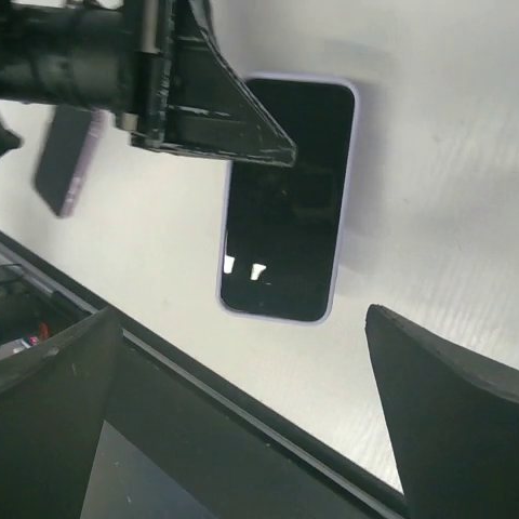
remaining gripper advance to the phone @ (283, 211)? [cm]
10.5 centimetres

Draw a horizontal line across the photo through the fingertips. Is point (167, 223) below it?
no

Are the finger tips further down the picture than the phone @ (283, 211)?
yes

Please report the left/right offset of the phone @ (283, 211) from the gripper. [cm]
right by 2.3 centimetres

